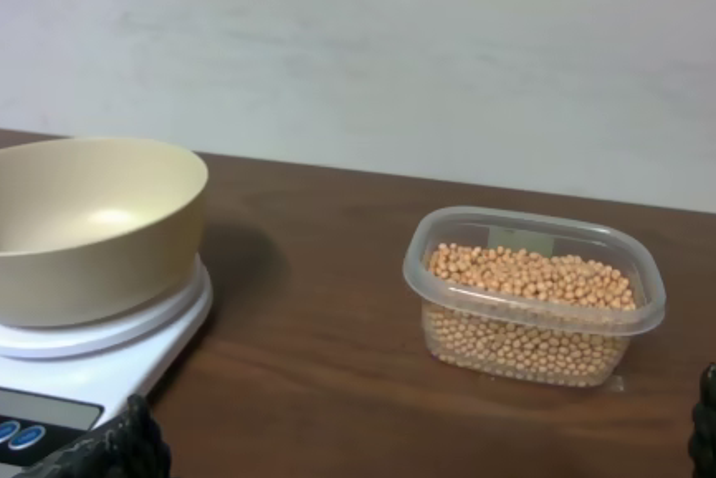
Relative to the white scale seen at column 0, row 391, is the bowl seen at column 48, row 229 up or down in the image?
up

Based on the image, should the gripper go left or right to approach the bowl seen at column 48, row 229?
left

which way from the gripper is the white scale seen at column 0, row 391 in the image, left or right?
left

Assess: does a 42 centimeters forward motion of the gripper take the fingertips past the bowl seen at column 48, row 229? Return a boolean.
true

